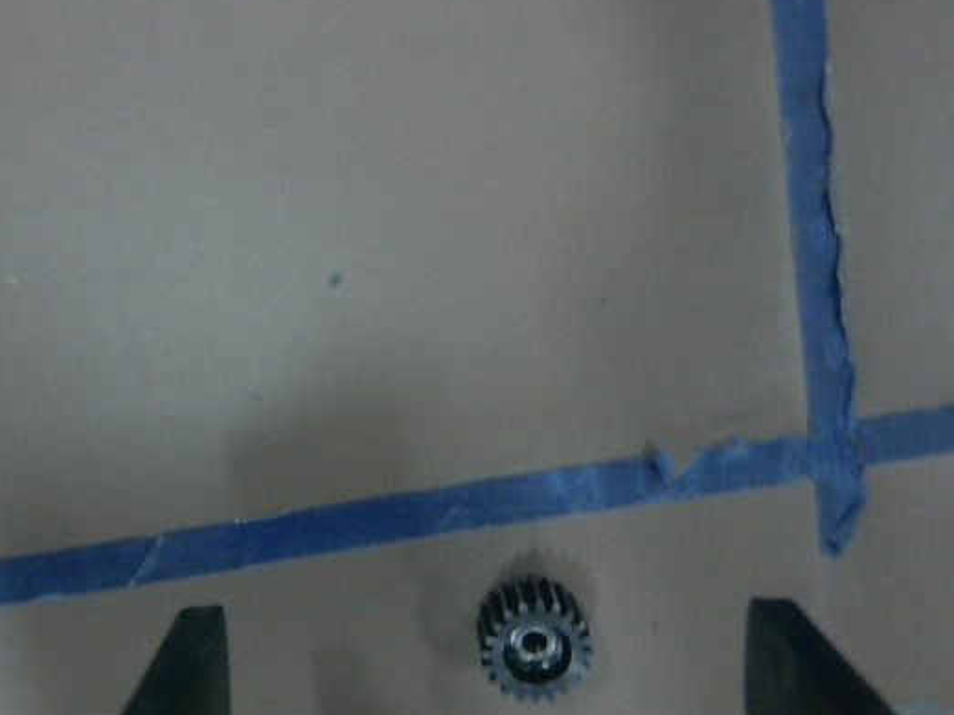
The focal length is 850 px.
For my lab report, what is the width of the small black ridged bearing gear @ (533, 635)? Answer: About 2.1 centimeters, judging by the image.
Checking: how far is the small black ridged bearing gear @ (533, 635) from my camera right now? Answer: I'd say 16.6 centimeters.
